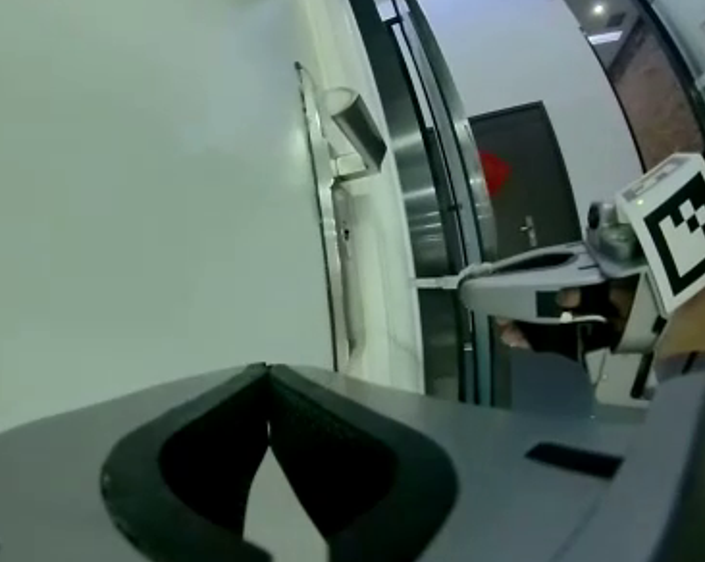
(1) Range to the point at (226, 12)? Use centimetres. Reply in plain English.
Solution: About 14.7cm.
(2) camera-to-point at (467, 14) minus camera-to-point at (70, 70)? Use centimetres. Reply in plain English.
Solution: The point at (467, 14) sits 261.6cm further back.
(3) Depth to the point at (81, 287), please. Use centimetres. Reply in plain English.
Solution: That's 7.0cm.
(4) In this image, which is closer: the point at (374, 25) or the point at (95, 229)? Reply in plain English.
Solution: The point at (95, 229), it seems.
